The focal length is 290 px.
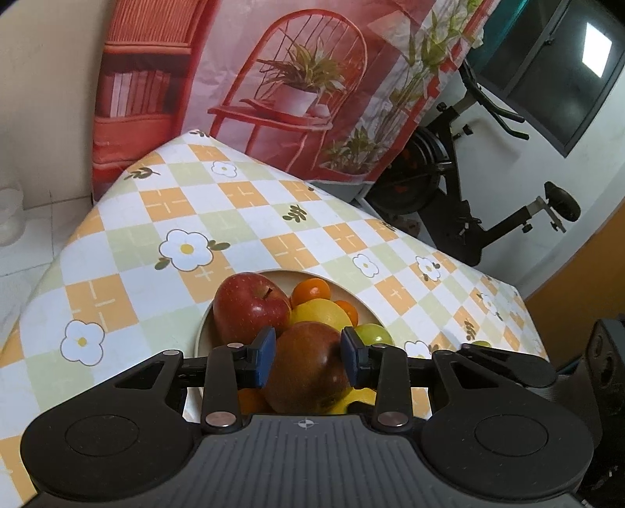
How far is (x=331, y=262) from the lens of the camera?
1.206 feet

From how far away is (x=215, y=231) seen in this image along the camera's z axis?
0.31 m

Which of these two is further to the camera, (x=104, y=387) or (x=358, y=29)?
(x=358, y=29)

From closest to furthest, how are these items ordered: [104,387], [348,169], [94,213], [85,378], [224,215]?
[104,387]
[85,378]
[94,213]
[224,215]
[348,169]

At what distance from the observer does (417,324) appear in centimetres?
36.4

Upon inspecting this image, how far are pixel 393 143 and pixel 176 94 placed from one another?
953 millimetres

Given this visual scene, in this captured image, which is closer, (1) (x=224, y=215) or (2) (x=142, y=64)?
(1) (x=224, y=215)

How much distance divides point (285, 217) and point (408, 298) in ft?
0.67

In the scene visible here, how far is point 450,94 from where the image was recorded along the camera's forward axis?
1118mm

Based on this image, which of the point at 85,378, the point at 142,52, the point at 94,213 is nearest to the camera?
the point at 85,378

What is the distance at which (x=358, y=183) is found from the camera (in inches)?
51.03

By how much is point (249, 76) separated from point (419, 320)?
641 millimetres

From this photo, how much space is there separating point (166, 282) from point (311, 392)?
17.0 centimetres

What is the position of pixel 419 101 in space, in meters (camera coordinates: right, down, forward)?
(0.476, -0.687, 1.030)

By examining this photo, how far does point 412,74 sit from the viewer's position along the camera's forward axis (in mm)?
871

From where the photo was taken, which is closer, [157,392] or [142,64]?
[157,392]

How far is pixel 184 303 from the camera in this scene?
23.7 centimetres

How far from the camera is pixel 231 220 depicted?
0.33m

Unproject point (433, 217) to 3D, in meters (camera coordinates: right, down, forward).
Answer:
(0.630, -0.234, 1.345)

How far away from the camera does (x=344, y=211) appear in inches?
18.42

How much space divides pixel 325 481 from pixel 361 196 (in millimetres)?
1466

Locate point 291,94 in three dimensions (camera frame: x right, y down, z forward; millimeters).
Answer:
(-41, -467, 705)

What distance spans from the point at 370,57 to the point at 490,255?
3.978 feet
